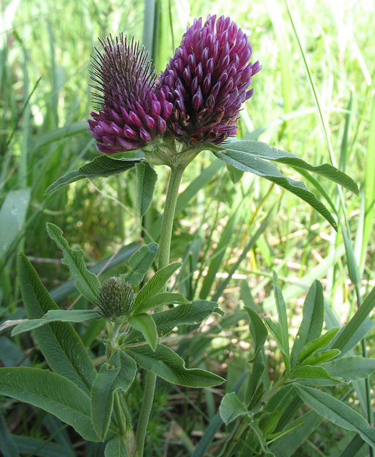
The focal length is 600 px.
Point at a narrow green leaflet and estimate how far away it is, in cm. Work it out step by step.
Location: (55, 332)
Edge pixels: (19, 256), (88, 393)
Size in pixels = √((88 − 19)² + (393 − 256)²) = 153 px
Physical size ≈ 6.4 cm
Distance = focal length × physical size / size in pixels = 600 × 6.4 / 153 = 25.1 cm
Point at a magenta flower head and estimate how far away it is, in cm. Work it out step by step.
Location: (208, 80)
Edge pixels: (194, 142), (223, 16)
Size in pixels = √((223 − 194)² + (142 − 16)²) = 129 px
Physical size ≈ 4.9 cm
Distance = focal length × physical size / size in pixels = 600 × 4.9 / 129 = 22.8 cm
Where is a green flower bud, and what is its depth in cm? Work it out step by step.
Location: (116, 299)
Edge pixels: (115, 276), (116, 320)
Size in pixels = √((116 − 115)² + (320 − 276)²) = 44 px
Physical size ≈ 1.6 cm
Distance = focal length × physical size / size in pixels = 600 × 1.6 / 44 = 21.8 cm
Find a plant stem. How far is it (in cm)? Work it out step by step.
Location: (160, 265)
Edge pixels: (140, 455), (176, 167)
Size in pixels = √((176 − 140)² + (455 − 167)²) = 290 px
Physical size ≈ 11.5 cm
Distance = focal length × physical size / size in pixels = 600 × 11.5 / 290 = 23.8 cm
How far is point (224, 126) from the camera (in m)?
0.232
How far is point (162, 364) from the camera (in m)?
0.226
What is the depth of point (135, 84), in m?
0.237
